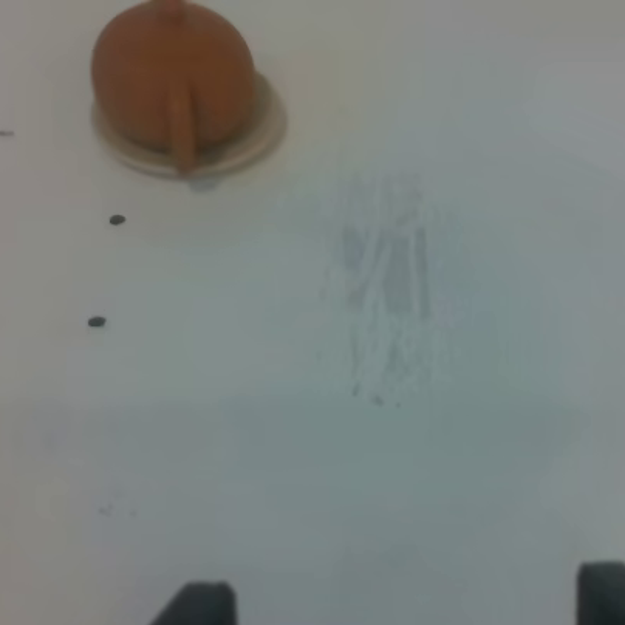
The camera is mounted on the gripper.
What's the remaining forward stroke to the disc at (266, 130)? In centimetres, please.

44.5

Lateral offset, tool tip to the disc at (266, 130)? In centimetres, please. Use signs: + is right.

-4.5

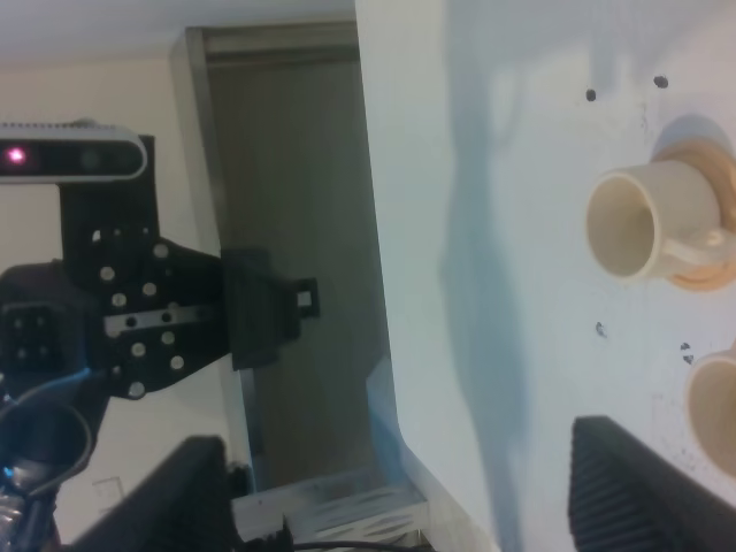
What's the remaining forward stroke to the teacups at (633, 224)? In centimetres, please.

22.0

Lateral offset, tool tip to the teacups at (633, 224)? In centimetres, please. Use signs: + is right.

13.1

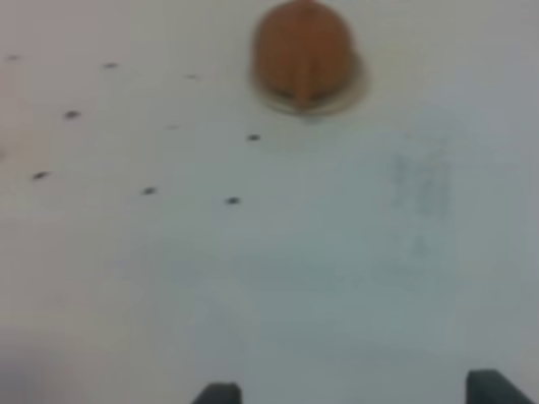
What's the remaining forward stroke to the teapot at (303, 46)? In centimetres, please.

42.6

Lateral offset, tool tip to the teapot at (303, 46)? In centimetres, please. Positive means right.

-0.9

